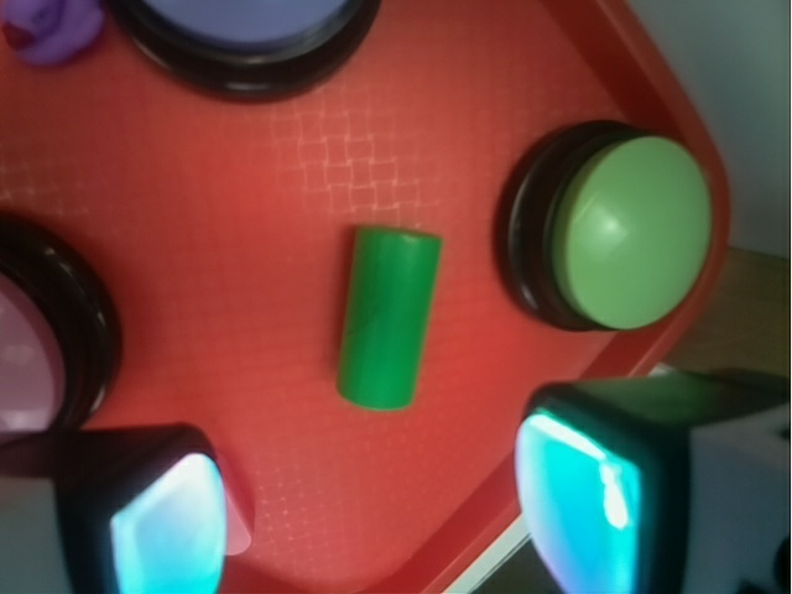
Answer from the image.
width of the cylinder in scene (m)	0.028
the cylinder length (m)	0.061
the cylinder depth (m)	0.131
